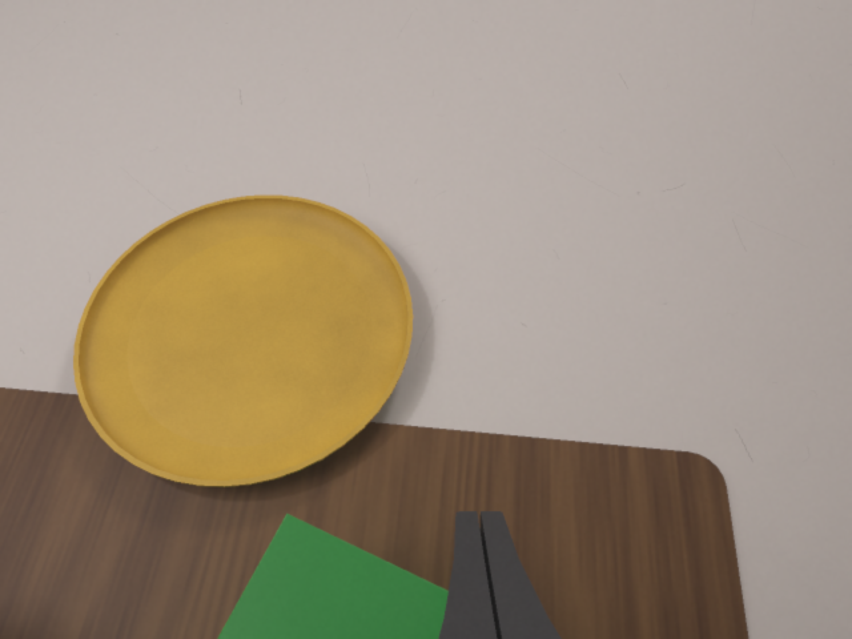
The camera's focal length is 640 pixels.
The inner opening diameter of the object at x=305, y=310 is 13.3 cm.
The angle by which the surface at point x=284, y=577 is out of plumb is 90°.
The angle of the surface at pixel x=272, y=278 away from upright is 90°.
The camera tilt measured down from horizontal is 59°.
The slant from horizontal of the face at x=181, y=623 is 0°.
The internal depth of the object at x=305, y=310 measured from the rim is 0.9 cm.
